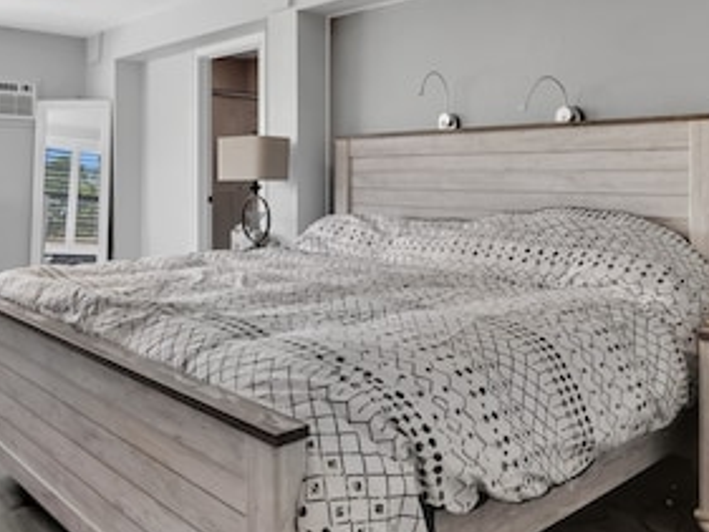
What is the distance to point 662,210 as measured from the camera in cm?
313

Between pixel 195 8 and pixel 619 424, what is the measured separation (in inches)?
160

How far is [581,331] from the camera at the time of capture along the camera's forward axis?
7.49 ft

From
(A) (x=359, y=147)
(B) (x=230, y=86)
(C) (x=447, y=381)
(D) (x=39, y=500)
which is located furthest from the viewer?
(B) (x=230, y=86)

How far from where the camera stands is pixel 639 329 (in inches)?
97.7

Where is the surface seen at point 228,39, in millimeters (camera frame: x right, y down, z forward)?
(-917, -1640, 5200)

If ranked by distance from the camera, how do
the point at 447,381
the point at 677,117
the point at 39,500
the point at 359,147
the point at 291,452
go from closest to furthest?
the point at 291,452 → the point at 447,381 → the point at 39,500 → the point at 677,117 → the point at 359,147

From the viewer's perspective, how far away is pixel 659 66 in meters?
3.26

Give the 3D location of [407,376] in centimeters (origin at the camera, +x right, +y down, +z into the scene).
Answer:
(11, 24, 173)

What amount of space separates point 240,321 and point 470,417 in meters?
0.72

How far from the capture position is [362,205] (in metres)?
4.32

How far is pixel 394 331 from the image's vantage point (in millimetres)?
1983

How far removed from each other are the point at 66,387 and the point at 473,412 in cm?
120

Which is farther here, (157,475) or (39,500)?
(39,500)

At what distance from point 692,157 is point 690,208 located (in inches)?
7.7

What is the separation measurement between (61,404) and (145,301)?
1.28ft

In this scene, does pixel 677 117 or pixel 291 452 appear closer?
pixel 291 452

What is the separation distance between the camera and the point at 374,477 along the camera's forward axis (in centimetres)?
152

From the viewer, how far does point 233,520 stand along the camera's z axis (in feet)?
5.20

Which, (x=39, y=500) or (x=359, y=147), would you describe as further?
(x=359, y=147)

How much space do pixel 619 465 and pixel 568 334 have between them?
0.54 metres

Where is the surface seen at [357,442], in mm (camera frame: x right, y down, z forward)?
(-2, 345, 1541)

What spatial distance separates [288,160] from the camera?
4.40 meters
